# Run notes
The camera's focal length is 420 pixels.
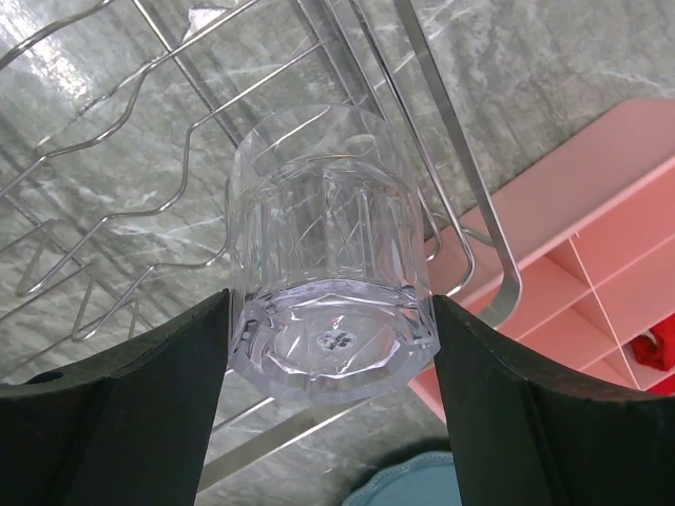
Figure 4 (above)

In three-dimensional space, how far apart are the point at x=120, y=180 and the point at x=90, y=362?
Around 0.179 m, point to point.

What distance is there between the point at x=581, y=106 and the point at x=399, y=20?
Looks like 0.134 m.

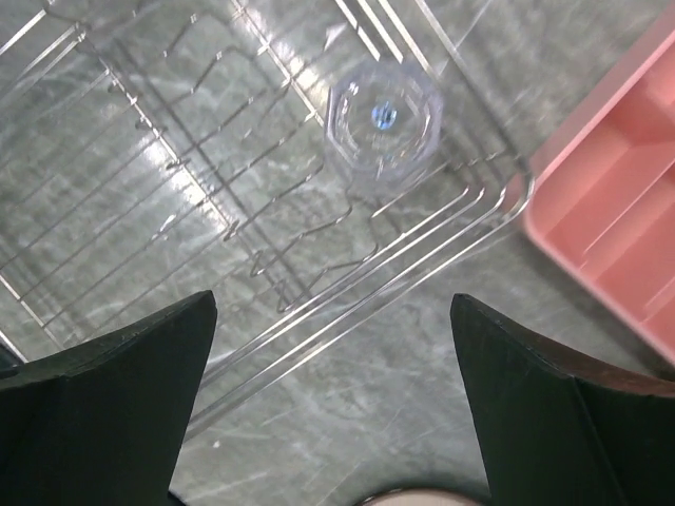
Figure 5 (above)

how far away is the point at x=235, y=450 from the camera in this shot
Close to 0.400 m.

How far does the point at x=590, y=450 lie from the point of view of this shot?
0.065 m.

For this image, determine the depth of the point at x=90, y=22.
I'd estimate 0.337 m.

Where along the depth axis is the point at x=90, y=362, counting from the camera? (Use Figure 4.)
Depth: 0.086 m.

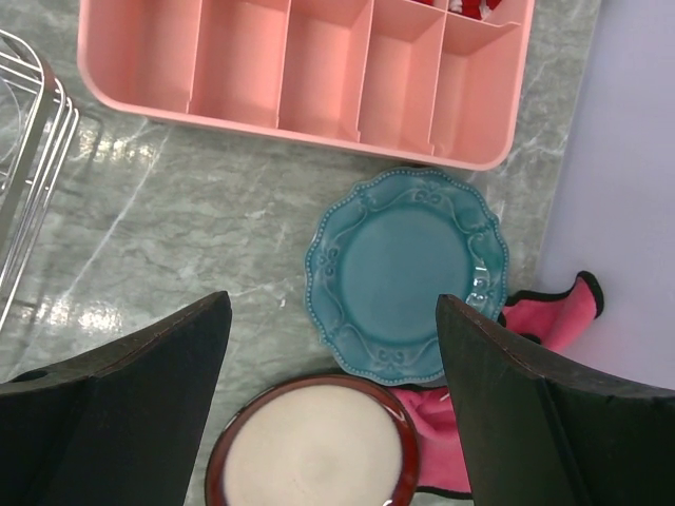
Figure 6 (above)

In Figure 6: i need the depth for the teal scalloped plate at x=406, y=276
0.401 m or so.

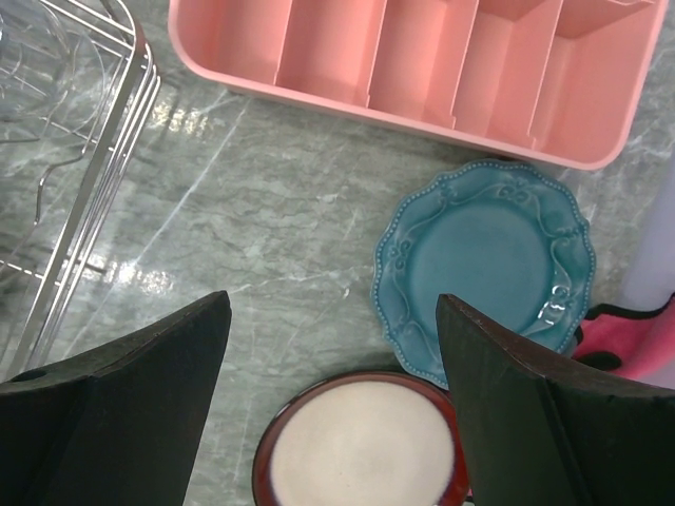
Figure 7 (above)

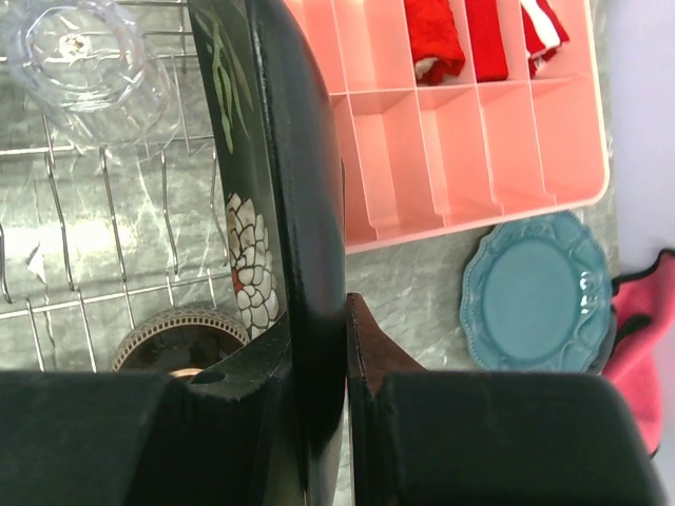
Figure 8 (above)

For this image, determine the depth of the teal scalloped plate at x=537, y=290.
About 0.456 m.

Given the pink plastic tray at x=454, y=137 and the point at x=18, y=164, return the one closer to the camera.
I'd say the point at x=18, y=164.

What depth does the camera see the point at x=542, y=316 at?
It's about 0.458 m away.

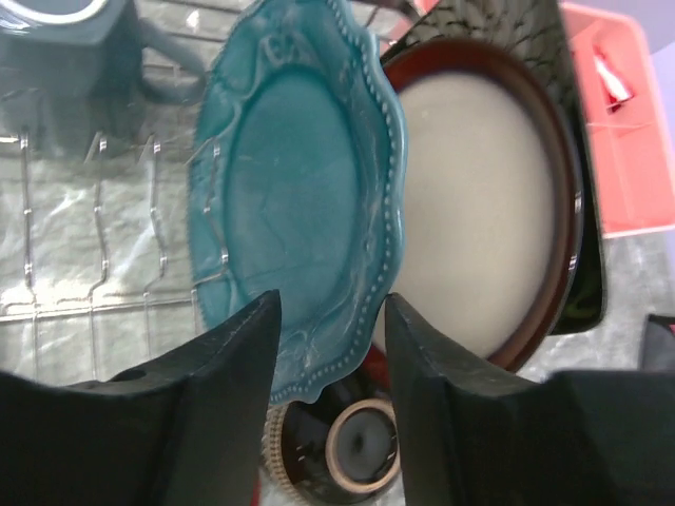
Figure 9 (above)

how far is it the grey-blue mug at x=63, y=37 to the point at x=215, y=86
It's about 0.089 m.

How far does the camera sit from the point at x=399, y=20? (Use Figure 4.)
Roughly 0.225 m from the viewpoint.

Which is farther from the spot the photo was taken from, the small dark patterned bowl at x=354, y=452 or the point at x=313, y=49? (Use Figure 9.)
The small dark patterned bowl at x=354, y=452 is farther.

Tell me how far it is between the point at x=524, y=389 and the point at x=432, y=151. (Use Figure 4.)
~0.211 m

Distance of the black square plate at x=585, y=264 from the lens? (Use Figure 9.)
Roughly 0.175 m from the viewpoint.

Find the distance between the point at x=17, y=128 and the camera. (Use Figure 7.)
Close to 0.308 m.

